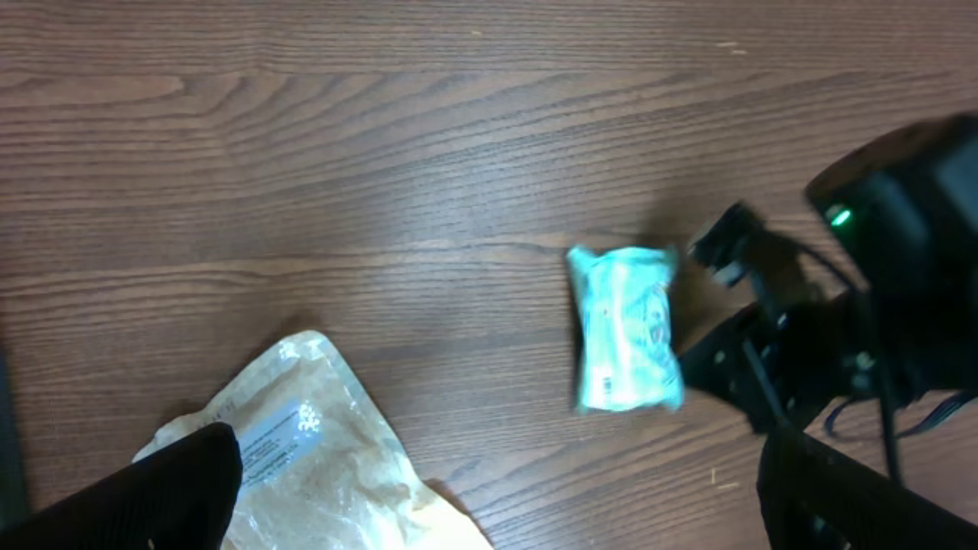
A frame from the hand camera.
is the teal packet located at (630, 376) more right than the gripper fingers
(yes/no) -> yes
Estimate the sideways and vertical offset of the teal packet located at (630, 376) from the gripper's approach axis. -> right by 10.0 centimetres, down by 15.3 centimetres
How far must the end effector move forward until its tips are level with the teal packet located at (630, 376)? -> approx. 22.2 centimetres
